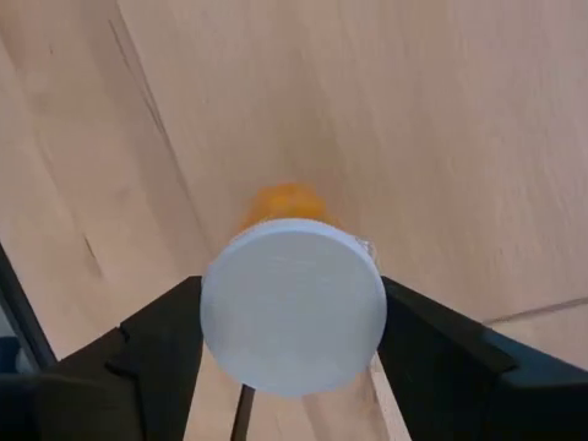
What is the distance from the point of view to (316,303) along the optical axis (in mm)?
96

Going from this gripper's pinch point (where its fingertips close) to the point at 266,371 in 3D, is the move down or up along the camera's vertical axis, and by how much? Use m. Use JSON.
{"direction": "down", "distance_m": 0.019}

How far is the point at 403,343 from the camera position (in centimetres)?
9.0

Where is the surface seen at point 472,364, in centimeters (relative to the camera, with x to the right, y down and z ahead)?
(2.9, 2.3, 6.7)

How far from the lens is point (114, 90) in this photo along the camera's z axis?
0.209 meters

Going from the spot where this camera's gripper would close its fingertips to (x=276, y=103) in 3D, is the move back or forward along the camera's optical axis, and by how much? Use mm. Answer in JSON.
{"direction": "forward", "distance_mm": 61}

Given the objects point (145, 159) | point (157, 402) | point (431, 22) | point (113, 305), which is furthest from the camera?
point (113, 305)

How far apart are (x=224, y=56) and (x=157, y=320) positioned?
12.7 centimetres

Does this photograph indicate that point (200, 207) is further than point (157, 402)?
Yes

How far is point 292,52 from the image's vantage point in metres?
0.166

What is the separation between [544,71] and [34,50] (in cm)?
24.6

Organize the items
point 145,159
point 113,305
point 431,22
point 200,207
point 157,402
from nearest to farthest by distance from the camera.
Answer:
point 157,402
point 431,22
point 200,207
point 145,159
point 113,305

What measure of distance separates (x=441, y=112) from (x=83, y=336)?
24.3 centimetres

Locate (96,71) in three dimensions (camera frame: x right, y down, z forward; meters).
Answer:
(-0.108, -0.081, 0.207)

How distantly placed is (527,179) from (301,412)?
0.185 m

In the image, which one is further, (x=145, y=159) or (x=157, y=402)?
(x=145, y=159)

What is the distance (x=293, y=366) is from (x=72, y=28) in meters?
0.209

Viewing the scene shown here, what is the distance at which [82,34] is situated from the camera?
0.203 m

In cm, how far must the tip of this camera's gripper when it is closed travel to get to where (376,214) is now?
8.3

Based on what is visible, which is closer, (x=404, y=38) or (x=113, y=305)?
(x=404, y=38)

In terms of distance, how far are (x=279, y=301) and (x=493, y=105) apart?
0.424ft

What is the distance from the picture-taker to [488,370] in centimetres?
6.4

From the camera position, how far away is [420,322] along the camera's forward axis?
8.3 cm

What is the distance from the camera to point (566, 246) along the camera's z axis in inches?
7.21

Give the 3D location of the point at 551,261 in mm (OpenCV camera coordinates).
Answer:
(112, 18, 185)

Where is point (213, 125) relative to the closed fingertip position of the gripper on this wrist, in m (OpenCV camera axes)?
(-0.035, -0.061, 0.064)

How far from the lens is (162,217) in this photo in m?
0.225
